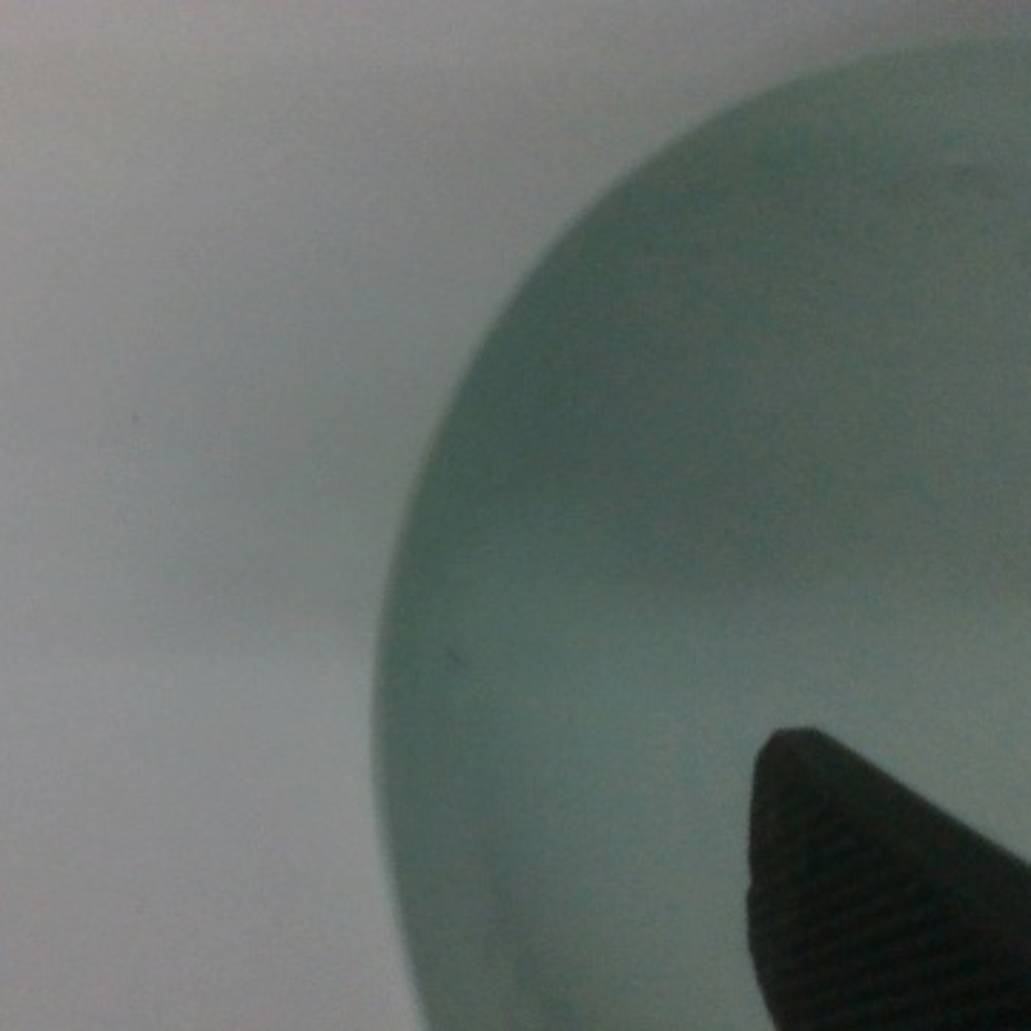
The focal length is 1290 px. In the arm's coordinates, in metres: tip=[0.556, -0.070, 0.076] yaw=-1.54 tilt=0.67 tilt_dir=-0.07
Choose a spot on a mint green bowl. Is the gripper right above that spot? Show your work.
Mint green bowl: at (852, 456)
Going straight down, the gripper lands at: (352, 849)
Error right in the image: about 0.070 m
Error up in the image: about 0.050 m
Image right, in the arm's axes = (cos(yaw), sin(yaw)) = (cos(-1.54), sin(-1.54)) = (0.031, -1.000)
Image up, in the arm's axes = (-sin(yaw), cos(yaw)) = (1.000, 0.031)
Move = error right * image right + error up * image up = 0.070 * (0.031, -1.000) + 0.050 * (1.000, 0.031) = (0.052, -0.068) m
Goal = tip + move = (0.556, -0.070) + (0.052, -0.068) = (0.608, -0.138) m
Length of the move = sqrt(0.052^2 + (-0.068)^2) = 0.086 m
Lined up (within 0.02 m)? 0.086 >= 0.02, so no
